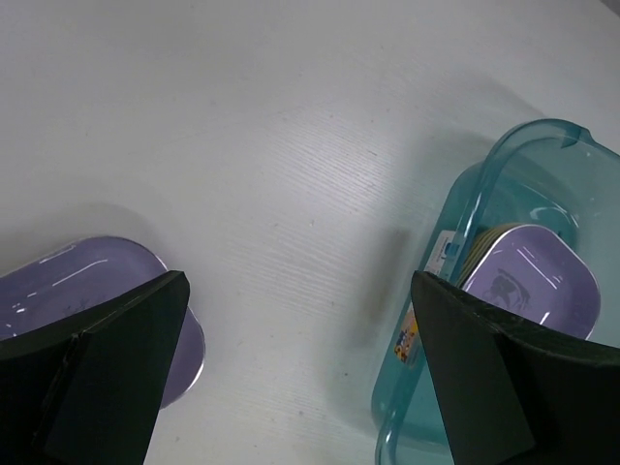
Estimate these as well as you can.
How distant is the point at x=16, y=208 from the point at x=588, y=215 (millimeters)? 548 mm
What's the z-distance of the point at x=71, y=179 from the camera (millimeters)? 292 mm
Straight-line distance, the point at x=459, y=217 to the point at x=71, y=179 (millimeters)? 325 mm
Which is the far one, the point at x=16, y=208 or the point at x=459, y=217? the point at x=459, y=217
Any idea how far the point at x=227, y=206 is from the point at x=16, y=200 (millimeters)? 156 mm
